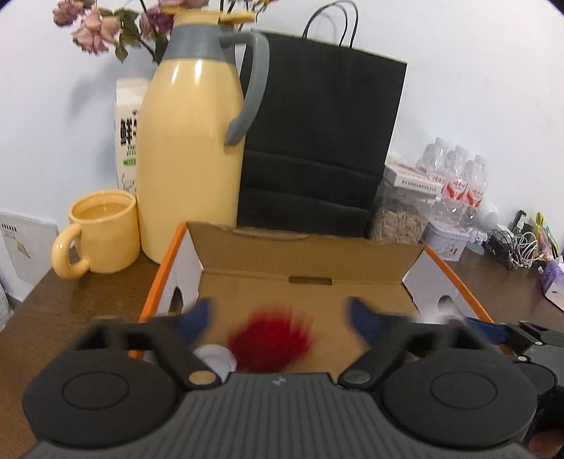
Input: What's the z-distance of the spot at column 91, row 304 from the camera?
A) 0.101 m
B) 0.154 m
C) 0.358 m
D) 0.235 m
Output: D
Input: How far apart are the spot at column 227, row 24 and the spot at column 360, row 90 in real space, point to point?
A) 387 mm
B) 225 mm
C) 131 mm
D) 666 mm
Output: B
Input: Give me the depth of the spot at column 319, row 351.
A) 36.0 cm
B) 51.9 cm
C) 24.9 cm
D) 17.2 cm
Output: C
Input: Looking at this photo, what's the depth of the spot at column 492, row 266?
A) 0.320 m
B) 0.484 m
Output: B
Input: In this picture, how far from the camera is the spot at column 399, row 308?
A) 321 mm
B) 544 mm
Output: A
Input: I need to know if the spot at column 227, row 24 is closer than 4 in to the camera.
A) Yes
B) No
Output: B
